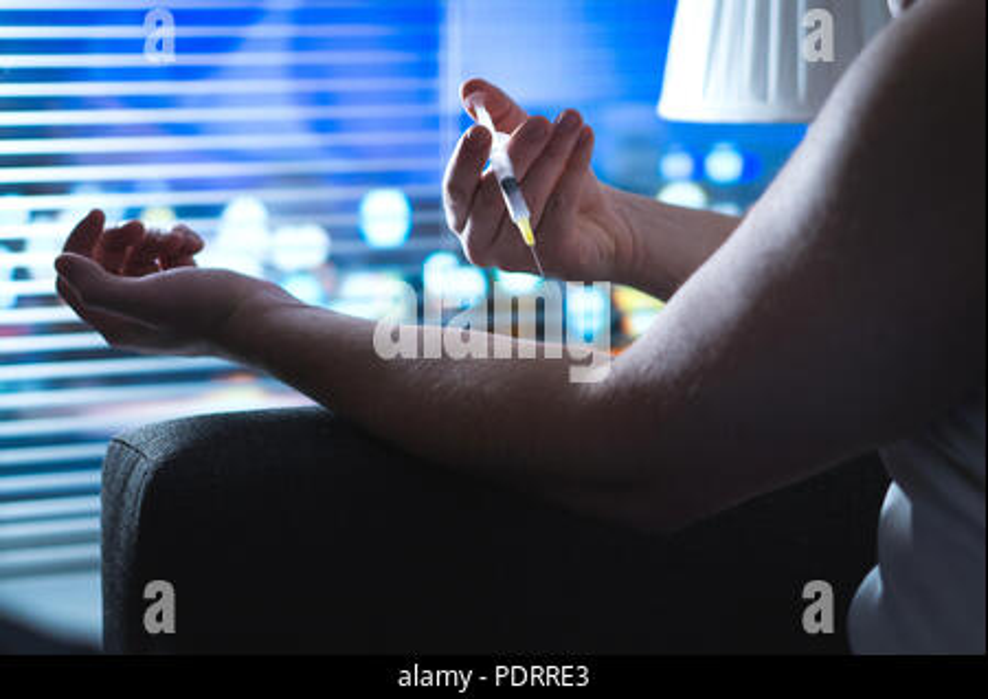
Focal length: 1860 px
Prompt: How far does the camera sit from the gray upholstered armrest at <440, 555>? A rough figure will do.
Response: 106 centimetres

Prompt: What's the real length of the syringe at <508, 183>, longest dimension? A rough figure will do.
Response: 12 centimetres

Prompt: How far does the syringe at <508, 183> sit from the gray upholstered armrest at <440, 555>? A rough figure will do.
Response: 25 centimetres

